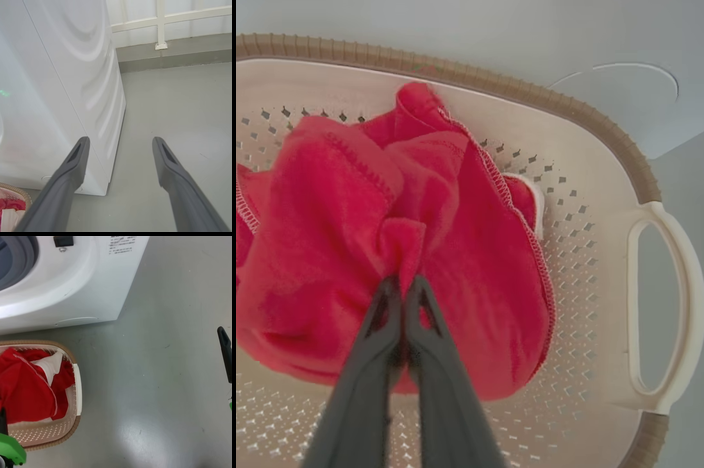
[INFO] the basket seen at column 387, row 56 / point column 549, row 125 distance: 12 cm.
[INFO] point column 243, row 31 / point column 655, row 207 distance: 28 cm.
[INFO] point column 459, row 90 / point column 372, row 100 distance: 6 cm.
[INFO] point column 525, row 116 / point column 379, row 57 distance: 10 cm.
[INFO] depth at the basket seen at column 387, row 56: 21 cm.
